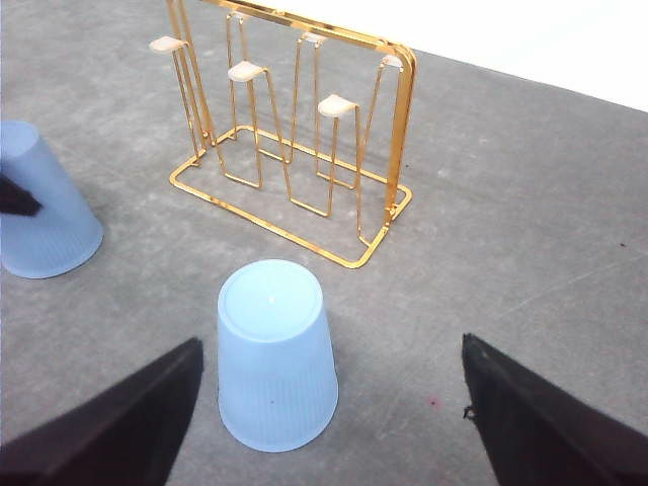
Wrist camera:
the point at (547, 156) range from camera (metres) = 0.523
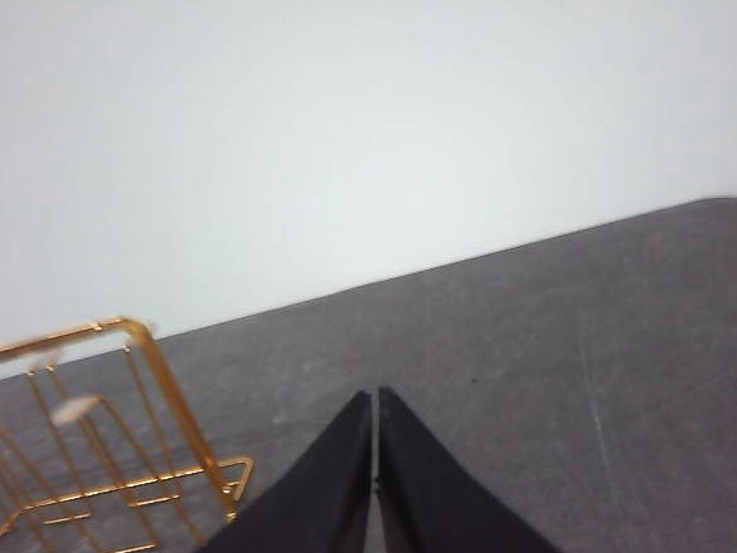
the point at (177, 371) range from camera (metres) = 0.685
